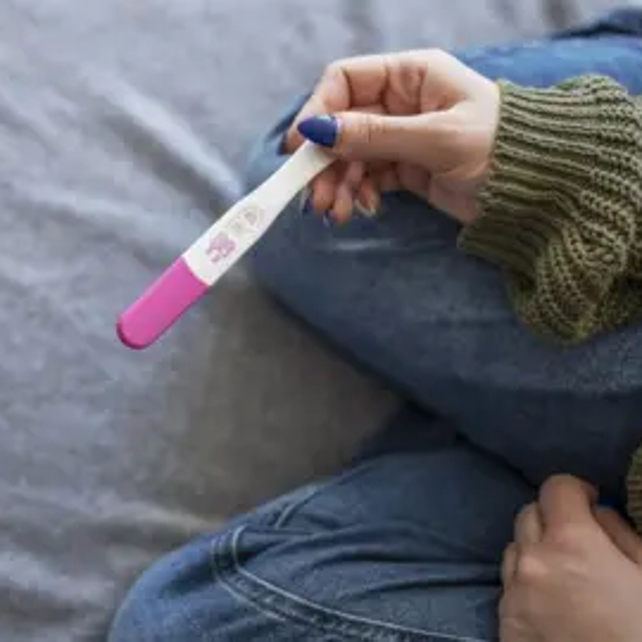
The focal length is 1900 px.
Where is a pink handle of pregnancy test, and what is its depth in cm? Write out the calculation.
Position in the image: (160, 305)
Opposite edges: (122, 341), (193, 274)
Size in the image = √((193 − 122)² + (341 − 274)²) = 98 px
Actual size ≈ 4.5 cm
Depth = focal length × actual size / size in the image = 1900 × 4.5 / 98 = 87.2 cm
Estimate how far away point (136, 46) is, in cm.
108.4
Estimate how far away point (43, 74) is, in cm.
106.5
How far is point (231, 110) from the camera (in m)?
1.082
